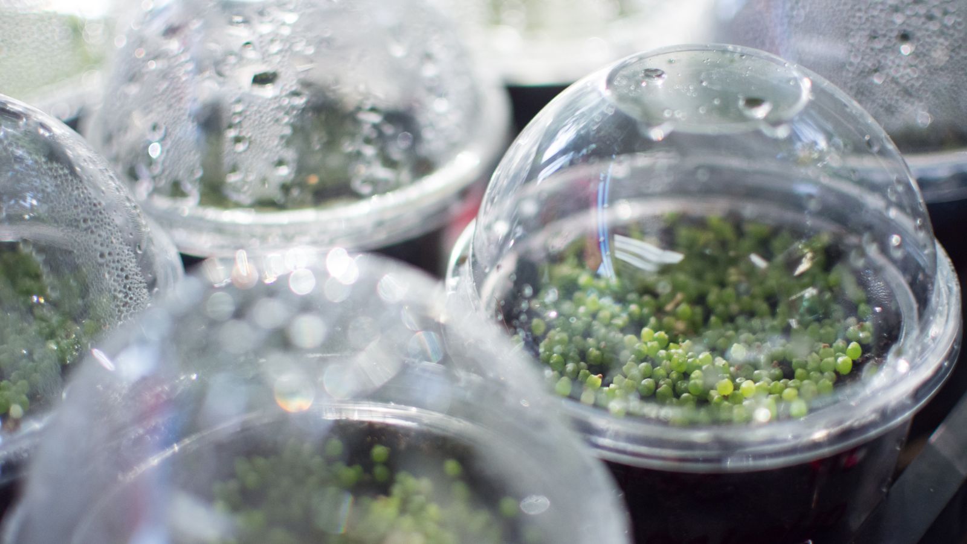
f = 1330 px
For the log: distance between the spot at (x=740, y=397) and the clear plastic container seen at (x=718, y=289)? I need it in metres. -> 0.03 metres
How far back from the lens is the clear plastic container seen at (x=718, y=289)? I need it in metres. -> Estimated at 0.28 metres.
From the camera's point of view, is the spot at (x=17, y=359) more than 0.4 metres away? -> No
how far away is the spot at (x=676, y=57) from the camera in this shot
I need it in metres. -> 0.27 metres.
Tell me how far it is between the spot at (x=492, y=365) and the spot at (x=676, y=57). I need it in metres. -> Just about 0.08 metres.
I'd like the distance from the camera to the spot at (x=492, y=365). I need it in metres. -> I'd say 0.24 metres.
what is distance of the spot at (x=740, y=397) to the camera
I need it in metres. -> 0.25 metres.
